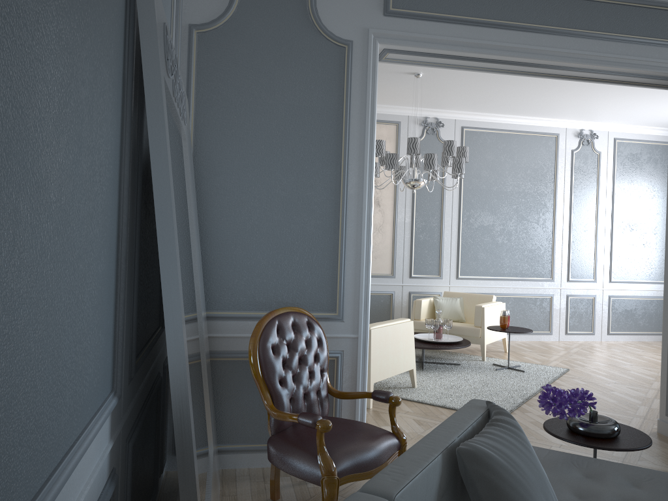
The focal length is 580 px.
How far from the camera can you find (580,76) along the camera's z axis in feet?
11.4

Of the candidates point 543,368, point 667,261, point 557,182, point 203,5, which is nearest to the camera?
point 203,5

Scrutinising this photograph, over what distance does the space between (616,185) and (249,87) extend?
6005 mm

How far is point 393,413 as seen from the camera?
8.59ft

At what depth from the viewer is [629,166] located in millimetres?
7385

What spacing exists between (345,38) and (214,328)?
5.29ft

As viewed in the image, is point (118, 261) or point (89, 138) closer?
point (89, 138)

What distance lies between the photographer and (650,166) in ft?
24.4

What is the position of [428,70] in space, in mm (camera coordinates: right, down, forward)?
(872, -1559, 5317)

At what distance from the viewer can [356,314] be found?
299cm

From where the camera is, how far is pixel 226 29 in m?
2.86

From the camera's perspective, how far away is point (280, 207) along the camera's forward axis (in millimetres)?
2913

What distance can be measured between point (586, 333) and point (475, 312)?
2.32 m

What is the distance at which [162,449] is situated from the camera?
256 cm

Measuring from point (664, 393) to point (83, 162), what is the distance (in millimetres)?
3833

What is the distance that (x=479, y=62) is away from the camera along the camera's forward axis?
326 cm

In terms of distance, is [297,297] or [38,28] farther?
[297,297]

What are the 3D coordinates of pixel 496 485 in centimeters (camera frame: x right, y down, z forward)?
(37, 56, 133)

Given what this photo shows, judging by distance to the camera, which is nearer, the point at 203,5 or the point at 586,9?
the point at 203,5

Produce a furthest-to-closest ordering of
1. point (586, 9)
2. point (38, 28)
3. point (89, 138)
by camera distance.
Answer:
point (586, 9) > point (89, 138) > point (38, 28)

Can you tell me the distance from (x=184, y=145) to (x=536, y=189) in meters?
5.64

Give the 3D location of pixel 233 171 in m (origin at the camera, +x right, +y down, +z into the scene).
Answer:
(-0.50, -0.34, 2.87)

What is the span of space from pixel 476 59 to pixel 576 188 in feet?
15.2
